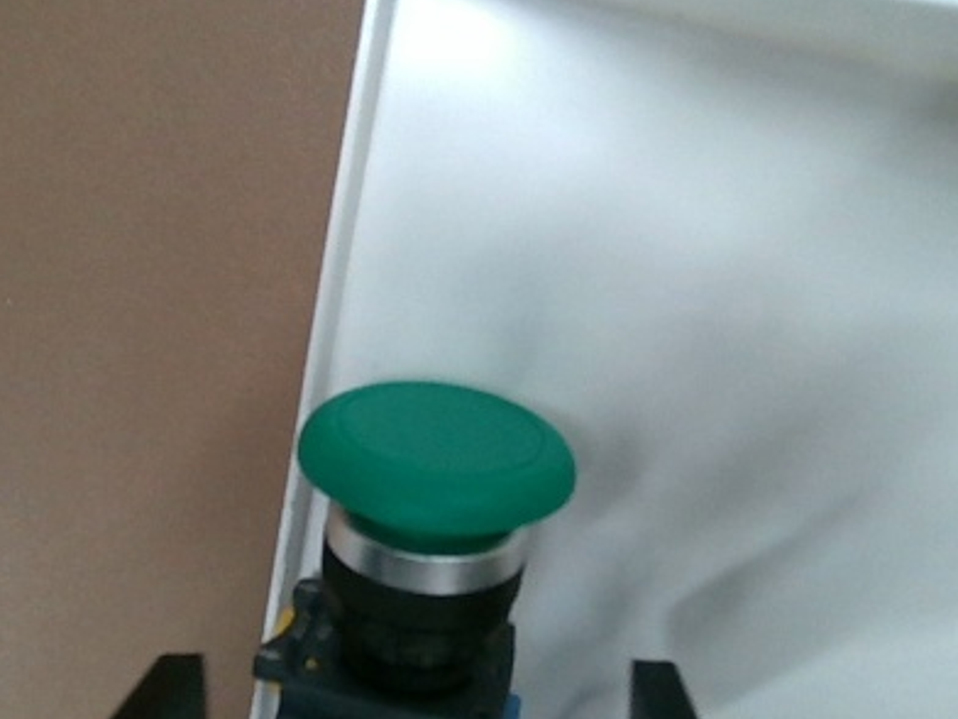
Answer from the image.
The estimated length of the green-capped button is 1.4 in.
